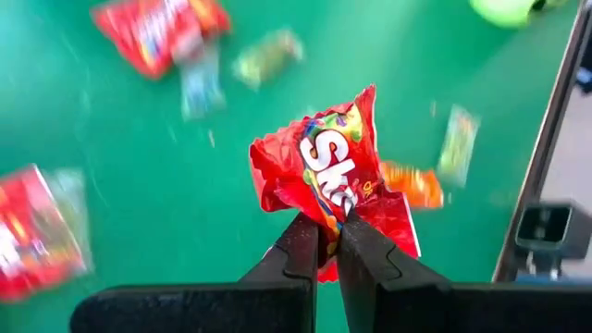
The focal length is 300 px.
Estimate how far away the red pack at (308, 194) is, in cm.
10.2
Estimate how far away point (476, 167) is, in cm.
30.4
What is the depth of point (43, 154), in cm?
23.6
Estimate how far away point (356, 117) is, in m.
0.099
